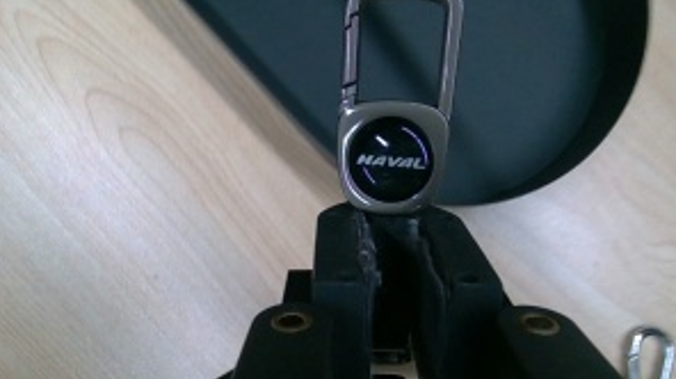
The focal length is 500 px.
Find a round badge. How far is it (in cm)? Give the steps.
Pixel: (389, 151)
Endpoints: (390, 117), (390, 202)
Apparent size = 202 - 117 = 85 px
Physical size: about 1.6 cm
Depth = focal length * physical size / apparent size = 500 * 1.6 / 85 = 9.4 cm
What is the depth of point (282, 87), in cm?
21.6
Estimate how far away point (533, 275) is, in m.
0.228
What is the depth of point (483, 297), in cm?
7.7
